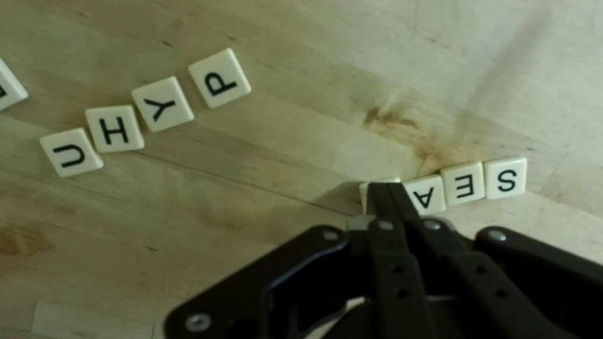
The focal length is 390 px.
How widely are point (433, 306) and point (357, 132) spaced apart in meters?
0.093

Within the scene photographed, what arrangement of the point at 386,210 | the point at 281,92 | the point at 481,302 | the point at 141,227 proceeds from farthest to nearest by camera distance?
the point at 141,227
the point at 281,92
the point at 386,210
the point at 481,302

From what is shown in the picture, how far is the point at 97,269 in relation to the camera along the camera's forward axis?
7.71 inches

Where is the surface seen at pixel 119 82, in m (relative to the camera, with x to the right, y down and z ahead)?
(-0.072, -0.035, 0.159)

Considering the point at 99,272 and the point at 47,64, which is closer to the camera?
the point at 47,64

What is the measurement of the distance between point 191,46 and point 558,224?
19.2cm

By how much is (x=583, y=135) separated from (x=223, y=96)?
16.0cm

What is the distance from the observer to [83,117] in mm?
164

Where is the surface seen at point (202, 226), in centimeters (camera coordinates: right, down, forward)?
(-4.7, 2.7, 18.8)

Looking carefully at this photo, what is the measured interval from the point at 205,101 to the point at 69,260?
0.352 ft

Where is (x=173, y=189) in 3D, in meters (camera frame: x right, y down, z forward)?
(-0.057, 0.009, 0.179)

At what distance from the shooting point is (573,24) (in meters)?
0.155

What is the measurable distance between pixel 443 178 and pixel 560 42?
0.072 m

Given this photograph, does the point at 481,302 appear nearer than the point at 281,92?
Yes

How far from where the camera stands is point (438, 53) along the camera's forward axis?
15.8cm

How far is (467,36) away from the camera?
156mm

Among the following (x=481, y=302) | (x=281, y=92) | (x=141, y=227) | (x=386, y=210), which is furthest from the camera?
(x=141, y=227)

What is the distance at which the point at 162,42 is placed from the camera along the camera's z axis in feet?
0.502

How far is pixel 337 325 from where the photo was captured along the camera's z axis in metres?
0.088

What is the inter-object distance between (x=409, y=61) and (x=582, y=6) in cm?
7.0

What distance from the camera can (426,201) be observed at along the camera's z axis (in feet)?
0.597

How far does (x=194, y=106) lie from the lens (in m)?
0.164
